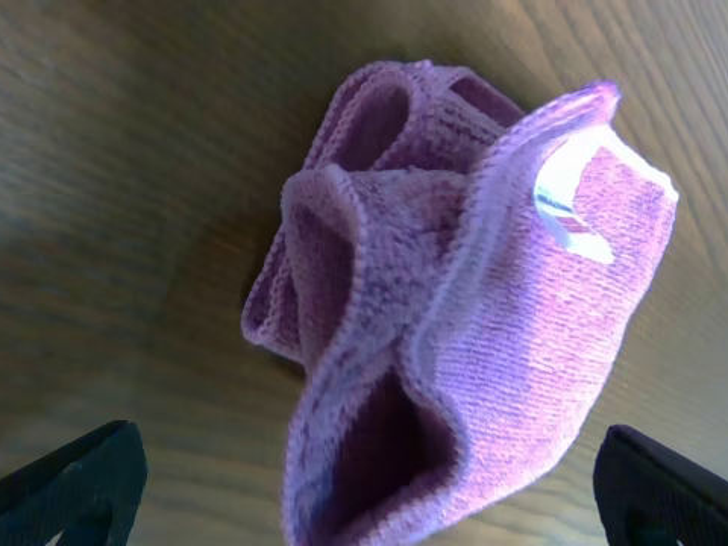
shift to point the gripper at the violet-purple microfibre cloth @ (446, 317) (centimetres)	1.8 to the right; 1.7 up
the violet-purple microfibre cloth @ (446, 317) depth along approach from the jaw tips (centimetres)	2.0
